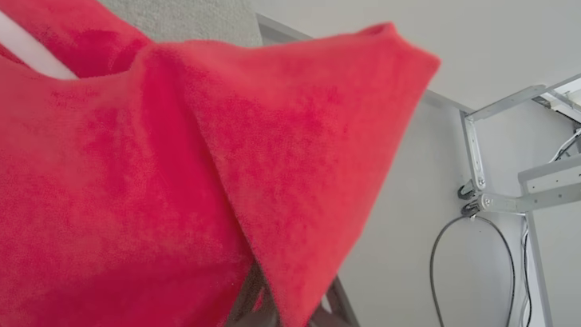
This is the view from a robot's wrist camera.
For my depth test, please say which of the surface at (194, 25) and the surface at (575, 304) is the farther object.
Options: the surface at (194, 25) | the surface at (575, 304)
the surface at (575, 304)

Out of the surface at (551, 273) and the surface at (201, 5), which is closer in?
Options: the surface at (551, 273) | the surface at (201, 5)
the surface at (201, 5)

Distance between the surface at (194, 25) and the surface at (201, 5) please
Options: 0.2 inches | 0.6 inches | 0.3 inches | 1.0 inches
1.0 inches

